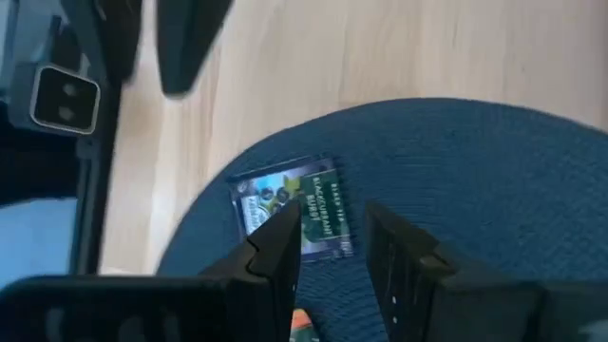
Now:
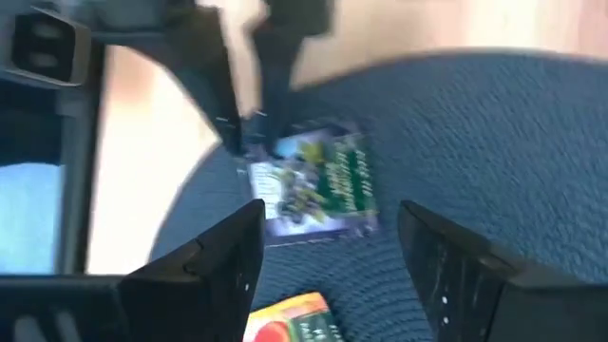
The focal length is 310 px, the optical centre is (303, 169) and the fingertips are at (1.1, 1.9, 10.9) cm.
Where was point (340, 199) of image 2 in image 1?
[319, 226]
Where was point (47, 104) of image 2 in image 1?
[67, 148]
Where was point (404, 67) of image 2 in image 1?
[368, 113]
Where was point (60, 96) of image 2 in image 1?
[78, 141]
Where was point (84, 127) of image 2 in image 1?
[97, 167]
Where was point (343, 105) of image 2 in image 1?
[320, 146]
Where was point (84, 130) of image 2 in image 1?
[97, 170]
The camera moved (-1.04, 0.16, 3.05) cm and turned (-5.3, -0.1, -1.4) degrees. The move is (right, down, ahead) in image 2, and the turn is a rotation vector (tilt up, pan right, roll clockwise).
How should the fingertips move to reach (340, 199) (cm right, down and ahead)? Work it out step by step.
Match in image 1: (319, 226)
Lens distortion: small
Without the rotation = (319, 226) rotated by (5.3, 0.1, 1.4) degrees = (318, 197)
Shift in x = 318 - 340 = -22 px
Pixels from centre = 318 - 303 = 15 px
Depth = (focal length * move right - pixels from centre * move ahead) / shift = (310 * (-1.04) - 15 * 3.05) / (-22) = (-322.4 - 45.75) / (-22) = -368.15 / (-22) = 16.7 cm
Right of the camera = (x - centre x) * depth / focal length = (340 - 303) * 16.7 / 310 = 2.0 cm
Down from the camera = (y - centre y) * depth / focal length = (199 - 169) * 16.7 / 310 = 1.6 cm
Offset = (right, down, depth) - fingertips = (2.0, 1.6, 16.7) - (1.1, 1.9, 10.9) = (0.9, -0.3, 5.8) cm
Between the fingers? no
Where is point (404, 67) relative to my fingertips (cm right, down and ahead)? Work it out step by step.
Match in image 1: (368, 113)
Lens distortion: small
Without the rotation = (368, 113) rotated by (5.3, 0.1, 1.4) degrees = (372, 84)
Shift in x = 372 - 404 = -32 px
Pixels from centre = 372 - 303 = 69 px
Depth = (focal length * move right - pixels from centre * move ahead) / shift = (310 * (-1.04) - 69 * 3.05) / (-32) = (-322.4 - 210.45) / (-32) = -532.85 / (-32) = 16.7 cm
Right of the camera = (x - centre x) * depth / focal length = (404 - 303) * 16.7 / 310 = 5.4 cm
Down from the camera = (y - centre y) * depth / focal length = (67 - 169) * 16.7 / 310 = -5.5 cm
Offset = (right, down, depth) - fingertips = (5.4, -5.5, 16.7) - (1.1, 1.9, 10.9) = (4.3, -7.4, 5.8) cm
Between the fingers? no
